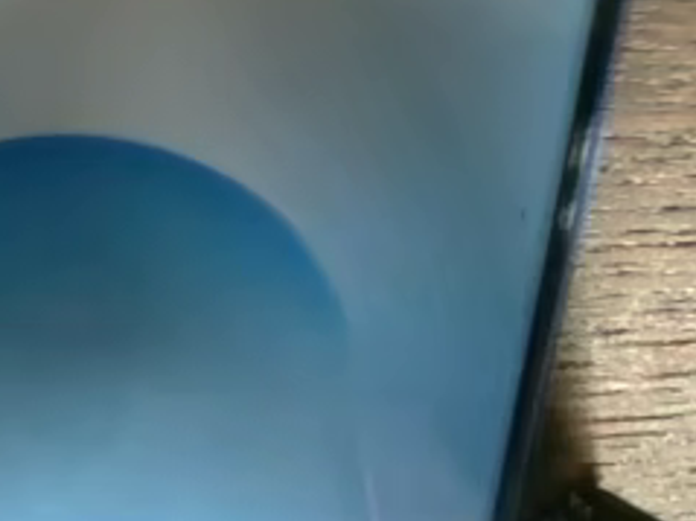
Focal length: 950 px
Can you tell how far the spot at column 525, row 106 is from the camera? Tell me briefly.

Approximately 75 mm.

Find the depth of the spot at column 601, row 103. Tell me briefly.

Approximately 79 mm.

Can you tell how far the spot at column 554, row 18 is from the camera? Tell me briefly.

The camera is 72 mm from the spot at column 554, row 18.

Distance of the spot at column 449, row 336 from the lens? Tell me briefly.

Its depth is about 84 mm.

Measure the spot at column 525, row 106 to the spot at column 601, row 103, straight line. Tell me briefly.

Roughly 7 mm.

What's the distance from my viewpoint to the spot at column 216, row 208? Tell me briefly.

Roughly 73 mm from the viewpoint.

